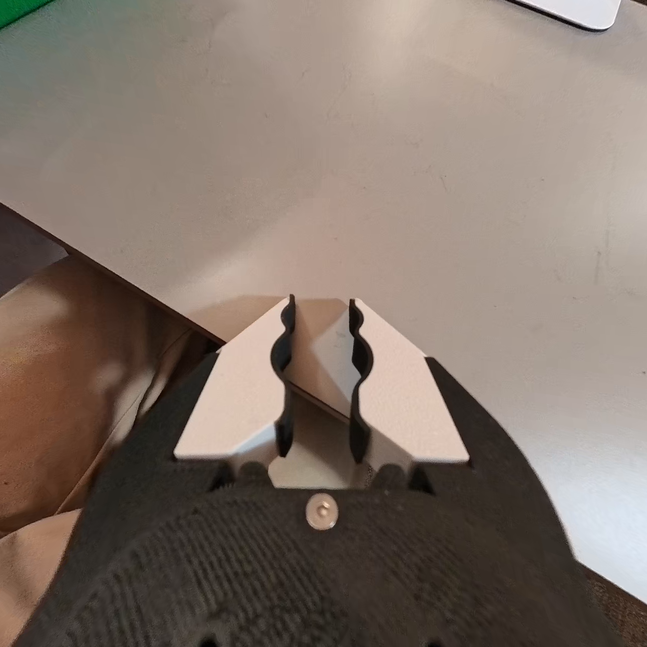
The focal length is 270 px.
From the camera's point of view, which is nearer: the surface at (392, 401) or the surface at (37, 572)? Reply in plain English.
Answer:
The surface at (392, 401), it seems.
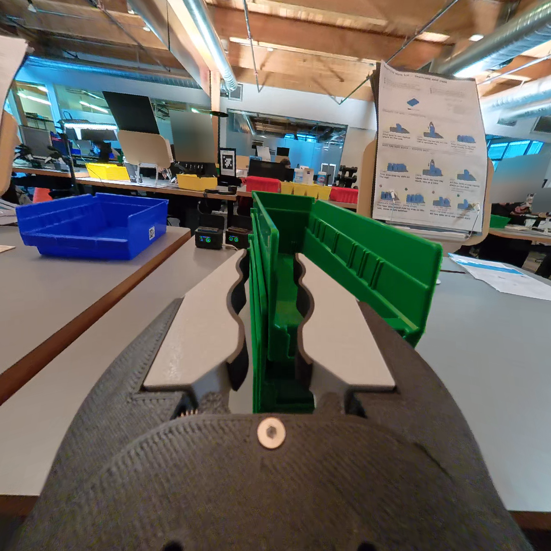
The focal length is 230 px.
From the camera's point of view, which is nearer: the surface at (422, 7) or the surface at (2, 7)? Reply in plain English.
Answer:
The surface at (422, 7), it seems.
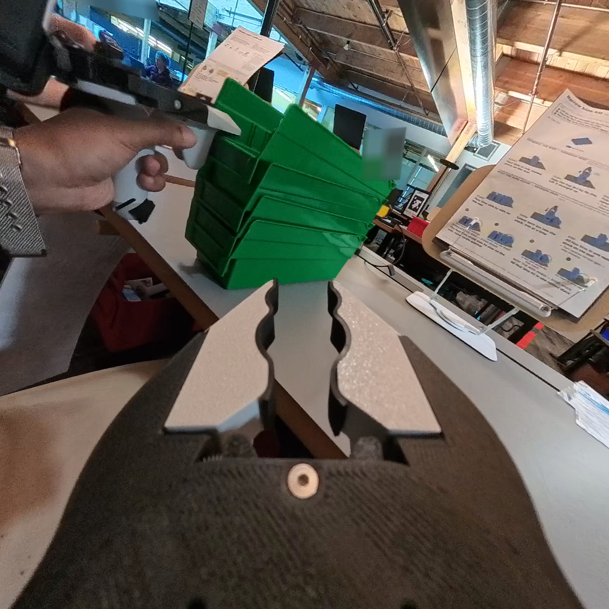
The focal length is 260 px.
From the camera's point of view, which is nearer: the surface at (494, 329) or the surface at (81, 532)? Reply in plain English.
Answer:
The surface at (81, 532), it seems.
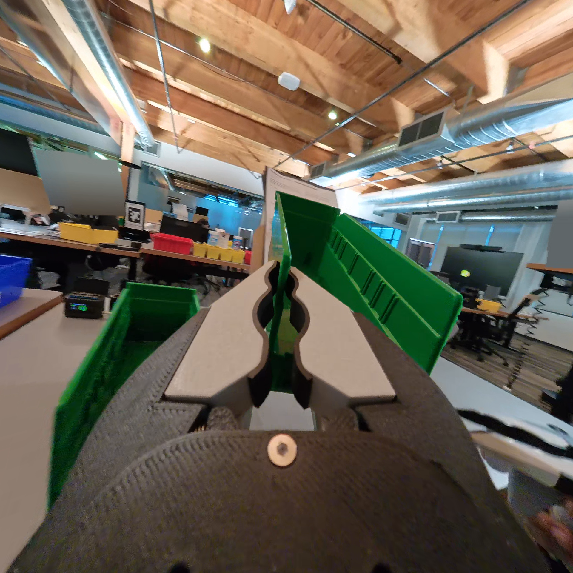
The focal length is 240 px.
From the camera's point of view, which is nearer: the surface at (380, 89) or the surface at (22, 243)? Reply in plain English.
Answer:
The surface at (22, 243), it seems.
